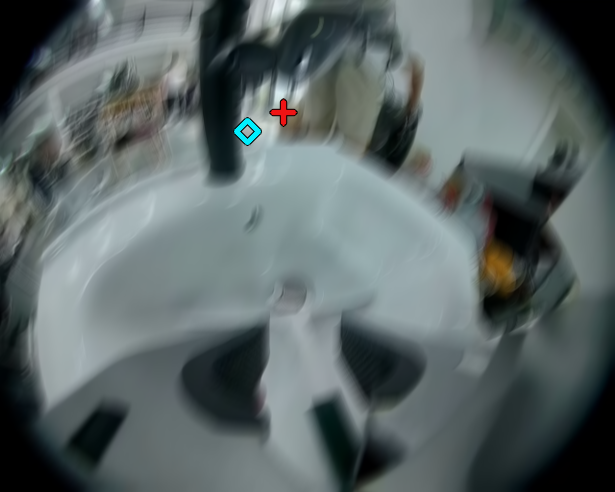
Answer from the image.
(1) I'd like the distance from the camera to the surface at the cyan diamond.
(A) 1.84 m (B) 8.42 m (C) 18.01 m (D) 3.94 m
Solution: (A)
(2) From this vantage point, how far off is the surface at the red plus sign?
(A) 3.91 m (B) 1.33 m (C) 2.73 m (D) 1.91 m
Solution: (D)
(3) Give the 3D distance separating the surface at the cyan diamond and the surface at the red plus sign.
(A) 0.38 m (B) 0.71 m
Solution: (B)
